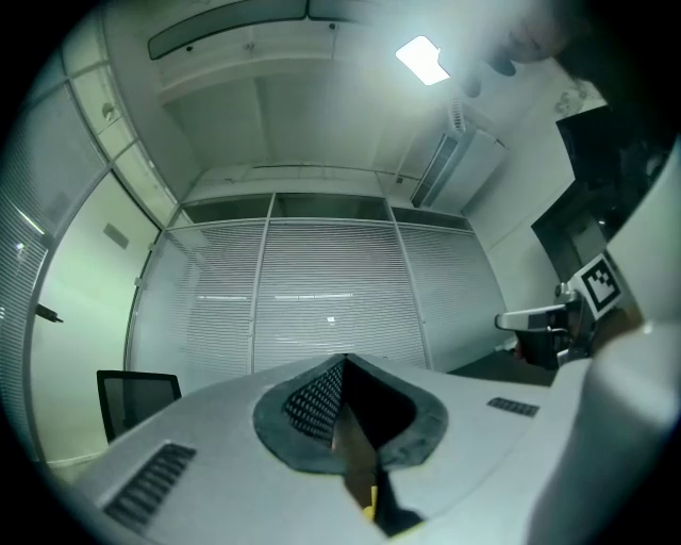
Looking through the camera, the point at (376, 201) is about 1.83 meters away.
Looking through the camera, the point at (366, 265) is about 1.40 meters away.
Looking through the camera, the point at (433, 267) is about 1.50 meters away.
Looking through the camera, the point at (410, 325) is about 1.21 meters away.
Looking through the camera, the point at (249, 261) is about 1.25 meters away.
